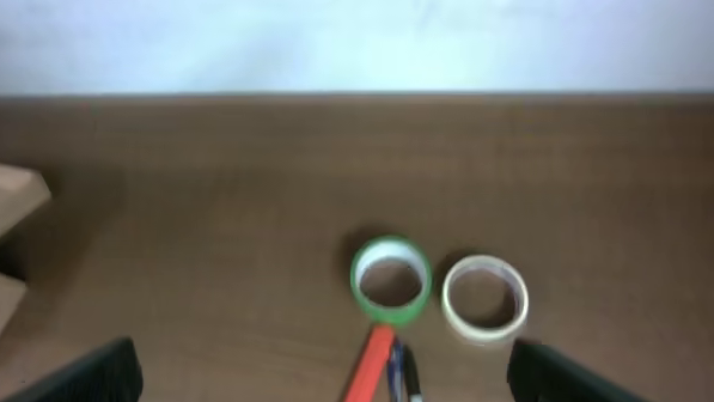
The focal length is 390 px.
To bring the tool in line with the green roll at [388, 249], nudge it right.
Along where the gripper points, the separation between its tips and the green roll at [388, 249] is 337 mm.
